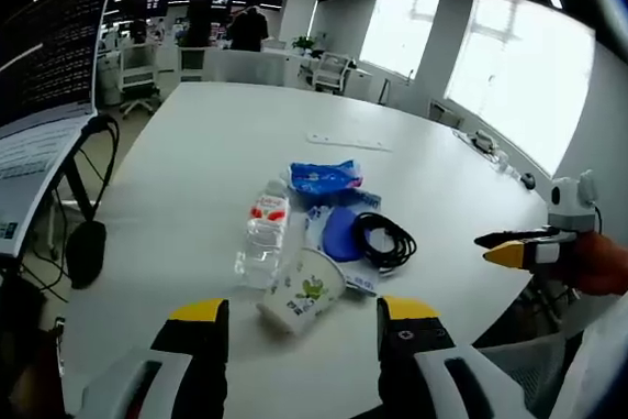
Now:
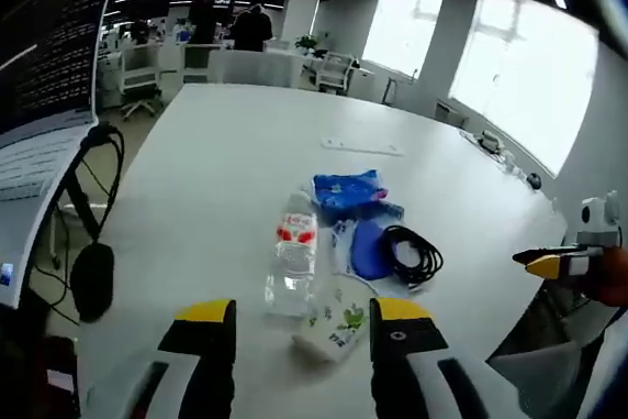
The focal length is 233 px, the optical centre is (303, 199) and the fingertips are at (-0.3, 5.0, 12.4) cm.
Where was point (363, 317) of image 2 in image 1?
[324, 290]
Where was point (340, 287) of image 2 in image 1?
[302, 260]
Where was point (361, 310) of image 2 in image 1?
[321, 282]
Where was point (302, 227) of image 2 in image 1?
[273, 207]
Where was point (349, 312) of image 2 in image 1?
[308, 283]
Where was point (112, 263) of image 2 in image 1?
[104, 238]
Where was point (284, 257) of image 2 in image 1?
[254, 234]
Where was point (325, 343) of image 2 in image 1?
[287, 314]
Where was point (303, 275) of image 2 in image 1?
[269, 248]
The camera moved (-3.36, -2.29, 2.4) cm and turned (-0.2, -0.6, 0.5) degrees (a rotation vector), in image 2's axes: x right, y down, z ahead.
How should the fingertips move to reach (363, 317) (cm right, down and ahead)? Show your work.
Same point in image 1: (324, 290)
Lens distortion: too large to triangulate
Estimated depth ≈ 19.6 cm
Right of the camera ≈ 5.8 cm
Down from the camera ≈ 11.2 cm
From the fingertips = (right, down, depth) − fingertips = (5.8, 11.2, 19.6) − (-0.3, 5.0, 12.4) = (6.1, 6.2, 7.2) cm
Between the fingers? no
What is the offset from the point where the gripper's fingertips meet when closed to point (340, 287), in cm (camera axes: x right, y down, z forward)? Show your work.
Same point in image 1: (302, 260)
Lens distortion: too large to triangulate
Estimated depth ≈ 21.2 cm
Right of the camera ≈ 3.7 cm
Down from the camera ≈ 8.5 cm
From the fingertips = (right, down, depth) − fingertips = (3.7, 8.5, 21.2) − (-0.3, 5.0, 12.4) = (4.0, 3.5, 8.8) cm
Between the fingers? no
